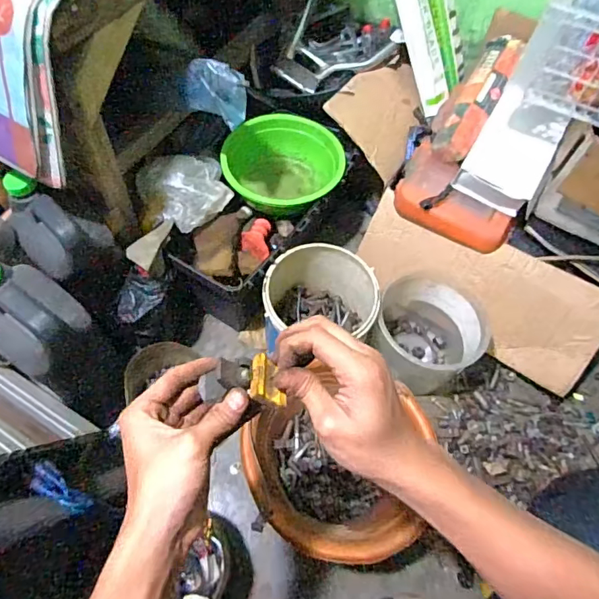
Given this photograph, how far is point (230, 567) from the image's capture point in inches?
28.81

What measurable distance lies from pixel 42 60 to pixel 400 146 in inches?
25.43

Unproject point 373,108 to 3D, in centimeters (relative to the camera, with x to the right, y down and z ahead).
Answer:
(13.7, -36.8, 87.1)

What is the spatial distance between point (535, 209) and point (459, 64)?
0.342m

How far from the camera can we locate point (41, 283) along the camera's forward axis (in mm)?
640

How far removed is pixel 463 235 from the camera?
816 millimetres

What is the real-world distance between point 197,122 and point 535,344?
0.677 m

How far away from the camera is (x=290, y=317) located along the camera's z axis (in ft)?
2.906

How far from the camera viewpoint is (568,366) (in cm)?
80.4

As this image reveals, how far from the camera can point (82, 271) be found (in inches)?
25.37

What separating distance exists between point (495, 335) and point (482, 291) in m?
0.081

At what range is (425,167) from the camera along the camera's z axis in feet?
2.722

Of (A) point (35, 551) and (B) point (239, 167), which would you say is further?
(B) point (239, 167)

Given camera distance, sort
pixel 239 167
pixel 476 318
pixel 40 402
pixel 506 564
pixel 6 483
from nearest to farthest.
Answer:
pixel 506 564 → pixel 6 483 → pixel 40 402 → pixel 476 318 → pixel 239 167

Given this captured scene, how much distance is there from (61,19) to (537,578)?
0.625 m

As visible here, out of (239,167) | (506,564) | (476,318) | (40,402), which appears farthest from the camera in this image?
(239,167)

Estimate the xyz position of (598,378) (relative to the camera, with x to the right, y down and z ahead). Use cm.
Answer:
(50.6, 12.6, 88.0)

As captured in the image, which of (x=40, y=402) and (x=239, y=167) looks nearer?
(x=40, y=402)

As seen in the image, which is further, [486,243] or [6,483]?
[486,243]

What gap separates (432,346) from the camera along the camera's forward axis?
898mm

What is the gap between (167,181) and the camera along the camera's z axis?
728 mm

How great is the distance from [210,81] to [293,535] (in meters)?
0.622

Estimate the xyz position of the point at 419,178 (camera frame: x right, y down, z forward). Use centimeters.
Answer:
(20.7, -21.9, 82.8)
